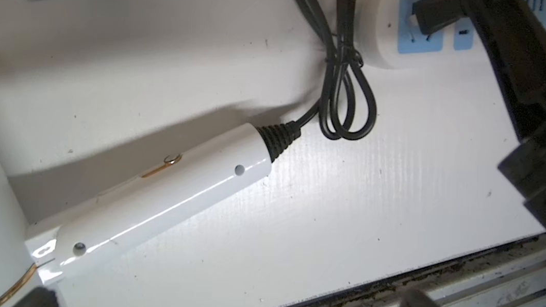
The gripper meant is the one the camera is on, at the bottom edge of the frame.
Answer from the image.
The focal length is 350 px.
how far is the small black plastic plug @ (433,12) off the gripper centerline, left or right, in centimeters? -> 12.1 centimeters right
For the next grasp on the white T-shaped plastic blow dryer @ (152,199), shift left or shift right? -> Left
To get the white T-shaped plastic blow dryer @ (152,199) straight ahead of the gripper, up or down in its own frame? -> Down
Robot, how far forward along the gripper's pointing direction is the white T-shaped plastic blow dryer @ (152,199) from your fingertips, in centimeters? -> 7.9 centimeters
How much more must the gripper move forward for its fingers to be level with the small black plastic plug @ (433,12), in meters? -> 0.141 meters
